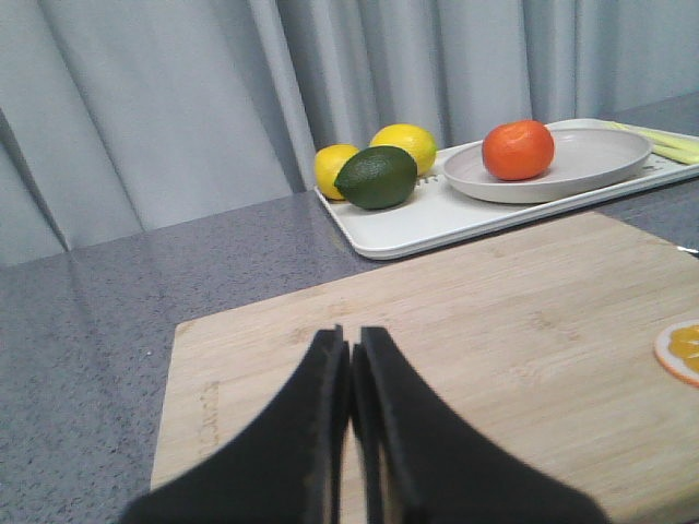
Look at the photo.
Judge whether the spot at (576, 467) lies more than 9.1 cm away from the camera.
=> Yes
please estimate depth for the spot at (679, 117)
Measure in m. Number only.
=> 0.687
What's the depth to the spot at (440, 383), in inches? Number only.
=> 10.4
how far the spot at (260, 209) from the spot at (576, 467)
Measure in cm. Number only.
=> 51.3
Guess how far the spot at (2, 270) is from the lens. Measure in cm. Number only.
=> 63.2
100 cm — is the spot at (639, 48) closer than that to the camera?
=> Yes
